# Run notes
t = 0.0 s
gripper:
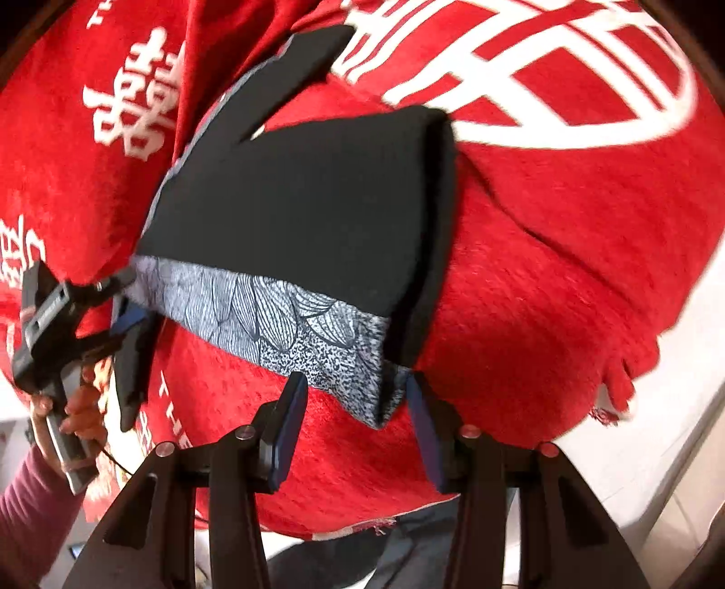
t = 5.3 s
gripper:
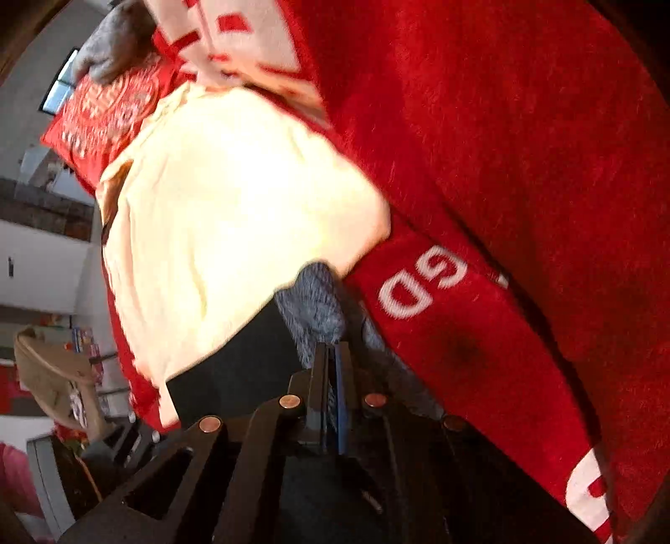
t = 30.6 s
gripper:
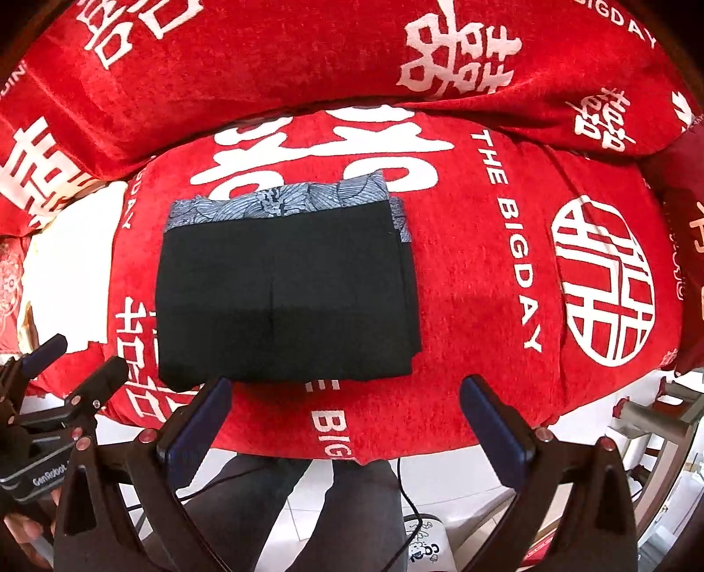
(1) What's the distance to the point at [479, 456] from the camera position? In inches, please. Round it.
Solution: The point at [479, 456] sits about 30 inches away.
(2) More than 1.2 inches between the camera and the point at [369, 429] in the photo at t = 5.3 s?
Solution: Yes.
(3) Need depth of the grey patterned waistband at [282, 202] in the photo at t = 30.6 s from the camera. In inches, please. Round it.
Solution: 10 inches from the camera.
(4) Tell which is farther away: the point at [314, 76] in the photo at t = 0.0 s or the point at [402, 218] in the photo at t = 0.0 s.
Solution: The point at [314, 76] in the photo at t = 0.0 s is more distant.
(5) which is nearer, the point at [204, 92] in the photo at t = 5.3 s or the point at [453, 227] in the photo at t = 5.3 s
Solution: The closer one is the point at [453, 227] in the photo at t = 5.3 s.
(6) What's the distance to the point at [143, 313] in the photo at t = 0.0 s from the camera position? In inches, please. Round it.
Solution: Maybe 9 inches.
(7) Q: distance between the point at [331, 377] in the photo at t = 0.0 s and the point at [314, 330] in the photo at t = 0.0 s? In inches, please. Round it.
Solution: Somewhere around 1 inch.
